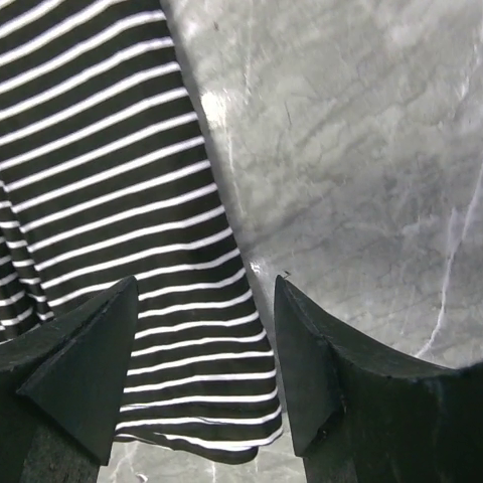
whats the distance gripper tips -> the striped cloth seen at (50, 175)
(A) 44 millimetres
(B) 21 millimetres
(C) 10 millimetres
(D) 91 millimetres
(D) 91 millimetres
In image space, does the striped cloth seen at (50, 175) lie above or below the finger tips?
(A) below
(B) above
(B) above
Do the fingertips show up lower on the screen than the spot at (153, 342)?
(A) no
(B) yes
(A) no
